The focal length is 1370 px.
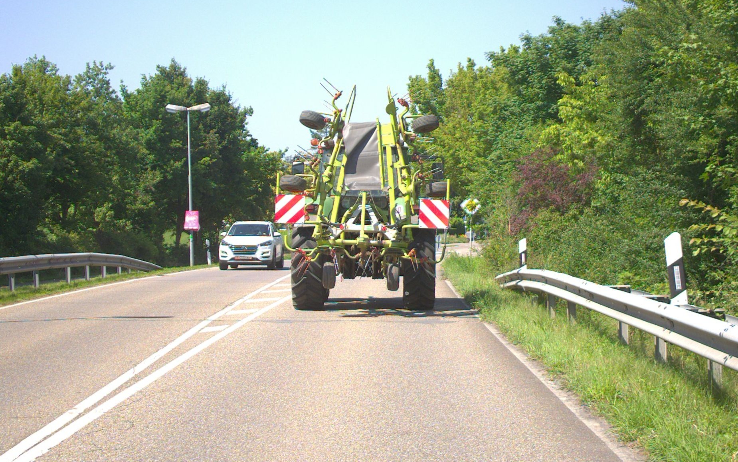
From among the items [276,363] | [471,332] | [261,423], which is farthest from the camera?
[471,332]

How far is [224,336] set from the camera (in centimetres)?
1673

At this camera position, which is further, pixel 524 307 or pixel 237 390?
pixel 524 307

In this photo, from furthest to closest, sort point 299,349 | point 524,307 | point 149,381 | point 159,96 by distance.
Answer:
point 159,96 → point 524,307 → point 299,349 → point 149,381

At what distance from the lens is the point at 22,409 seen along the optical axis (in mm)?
10237

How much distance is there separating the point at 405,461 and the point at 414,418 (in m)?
1.88

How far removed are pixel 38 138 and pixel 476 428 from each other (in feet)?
133

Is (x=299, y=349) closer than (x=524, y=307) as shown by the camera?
Yes

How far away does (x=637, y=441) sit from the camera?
8.74 metres

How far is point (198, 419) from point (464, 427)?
6.24ft

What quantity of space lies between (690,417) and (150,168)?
5481 centimetres

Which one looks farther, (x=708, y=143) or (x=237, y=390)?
(x=708, y=143)

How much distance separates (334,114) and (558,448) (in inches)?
483

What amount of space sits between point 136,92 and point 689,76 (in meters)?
59.9

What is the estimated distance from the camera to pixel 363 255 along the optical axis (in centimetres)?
2156

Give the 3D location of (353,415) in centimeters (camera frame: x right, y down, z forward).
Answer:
(-12, 133, 991)

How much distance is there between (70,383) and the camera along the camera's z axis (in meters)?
11.8

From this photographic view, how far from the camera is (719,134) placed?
14159 millimetres

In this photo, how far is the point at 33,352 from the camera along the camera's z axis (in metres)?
14.6

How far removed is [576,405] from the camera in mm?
10512

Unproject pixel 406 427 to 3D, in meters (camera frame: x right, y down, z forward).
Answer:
(0.26, 1.34, 9.39)

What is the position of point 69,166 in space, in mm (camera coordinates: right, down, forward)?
(-10983, -2348, 50181)

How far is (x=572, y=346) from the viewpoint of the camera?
14093mm
